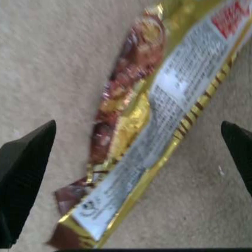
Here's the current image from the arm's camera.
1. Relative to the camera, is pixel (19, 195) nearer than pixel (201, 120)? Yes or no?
yes
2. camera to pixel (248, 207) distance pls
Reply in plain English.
Relative to the camera, pixel (248, 207) sits at a depth of 141 millimeters.
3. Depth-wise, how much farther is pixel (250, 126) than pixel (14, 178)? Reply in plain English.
The depth of pixel (250, 126) exceeds that of pixel (14, 178) by 62 millimeters.
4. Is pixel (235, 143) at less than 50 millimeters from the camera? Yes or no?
no
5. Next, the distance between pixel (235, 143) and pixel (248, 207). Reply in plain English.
The direct distance between pixel (235, 143) and pixel (248, 207) works out to 57 millimeters.
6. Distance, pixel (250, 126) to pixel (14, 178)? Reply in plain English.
As the crow flies, pixel (250, 126) to pixel (14, 178) is 152 millimeters.
